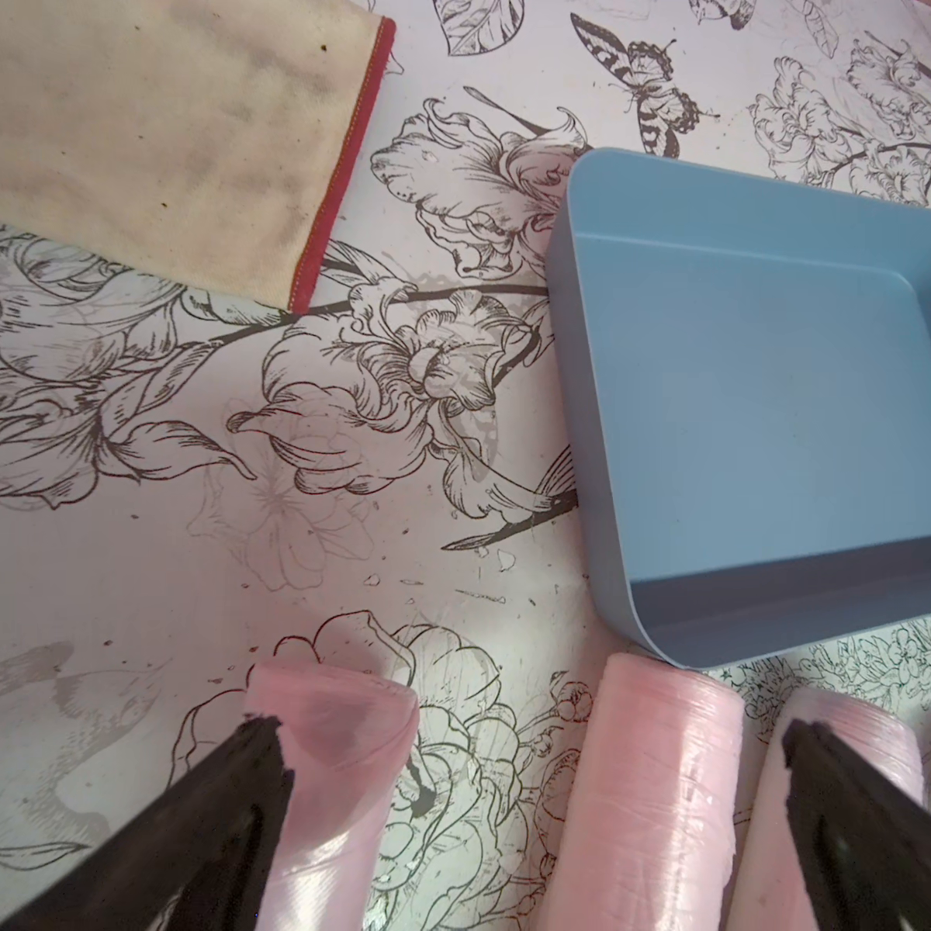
The Euclidean distance from the gripper fingertips to the blue-grey storage box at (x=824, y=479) is 21.8 centimeters.
Measured left/right from the fingertips, the roll at (x=643, y=867) sits 2.9 centimeters right.
Moving straight along its axis, the tool tip reaches the level of the roll at (x=643, y=867) after 1.8 centimeters.
The TCP, moving up or down in the tool frame to center on the roll at (x=643, y=867), needs to go 7.2 centimeters down.
